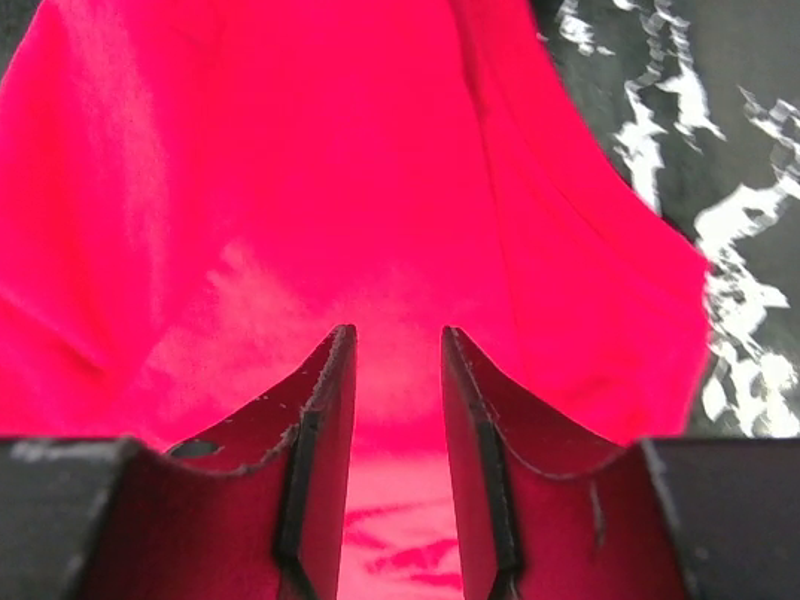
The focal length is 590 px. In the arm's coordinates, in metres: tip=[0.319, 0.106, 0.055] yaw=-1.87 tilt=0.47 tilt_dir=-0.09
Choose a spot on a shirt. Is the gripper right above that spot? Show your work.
Shirt: at (295, 125)
Spot straight below the gripper: (413, 268)
Offset right in the image: about -0.033 m
Offset up in the image: about 0.047 m
Image right, in the arm's axes = (cos(yaw), sin(yaw)) = (cos(-1.87), sin(-1.87)) = (-0.295, -0.956)
Image up, in the arm's axes = (-sin(yaw), cos(yaw)) = (0.956, -0.295)
Move = offset right * image right + offset up * image up = -0.033 * (-0.295, -0.956) + 0.047 * (0.956, -0.295) = (0.055, 0.018) m
Target = tip + move = (0.319, 0.106) + (0.055, 0.018) = (0.374, 0.124) m
Distance to move = sqrt(0.055^2 + 0.018^2) = 0.058 m
Lined up (within 0.02 m)? 0.058 >= 0.02, so no
